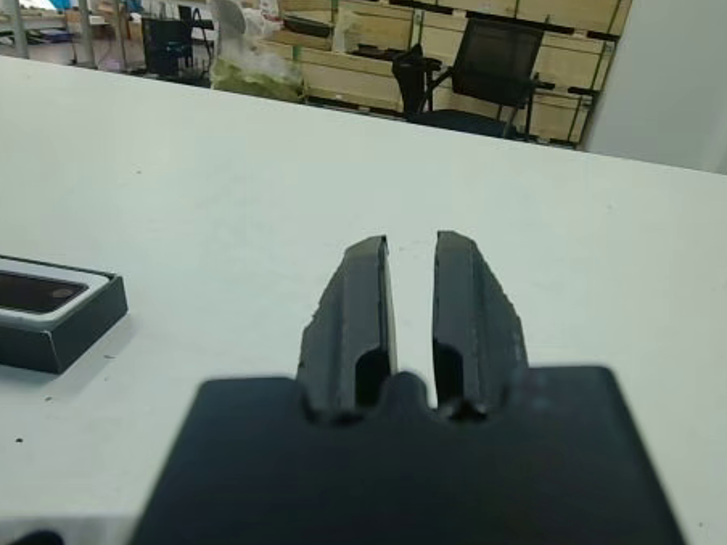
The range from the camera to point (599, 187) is 53.7 centimeters.
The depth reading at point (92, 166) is 42.7 centimeters.
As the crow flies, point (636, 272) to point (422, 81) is 225.6 centimeters.
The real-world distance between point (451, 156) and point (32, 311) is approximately 47.4 centimeters.
